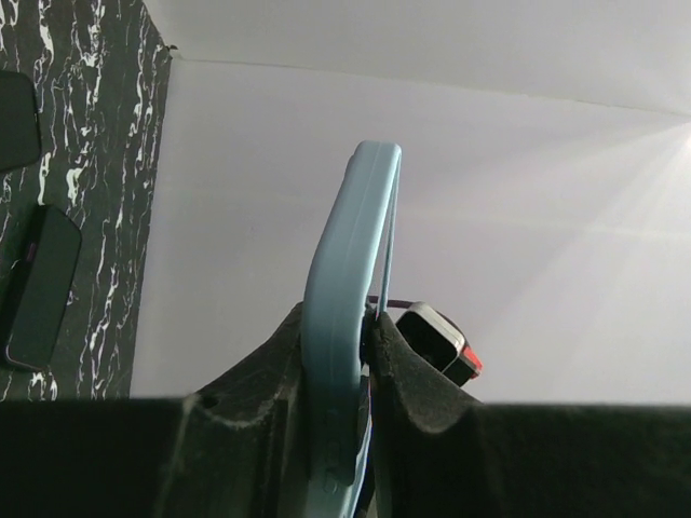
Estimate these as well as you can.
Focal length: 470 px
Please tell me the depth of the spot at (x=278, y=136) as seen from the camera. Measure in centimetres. 81.0 centimetres
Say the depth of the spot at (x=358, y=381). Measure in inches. 3.9 inches
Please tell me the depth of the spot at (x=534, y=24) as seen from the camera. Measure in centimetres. 67.9 centimetres
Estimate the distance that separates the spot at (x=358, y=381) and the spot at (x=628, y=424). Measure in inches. 2.8 inches
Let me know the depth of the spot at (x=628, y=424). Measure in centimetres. 3.3 centimetres
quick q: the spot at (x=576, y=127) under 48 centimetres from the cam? No
